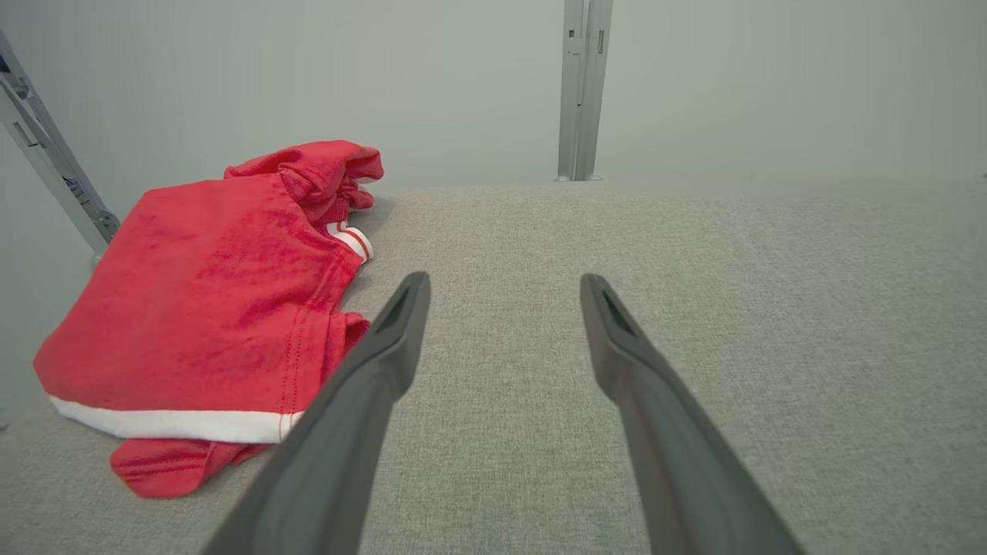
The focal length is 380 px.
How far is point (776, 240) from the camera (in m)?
0.31
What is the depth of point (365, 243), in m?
0.31
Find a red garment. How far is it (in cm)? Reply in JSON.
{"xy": [190, 357], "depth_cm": 19.7}
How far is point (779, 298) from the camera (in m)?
0.25
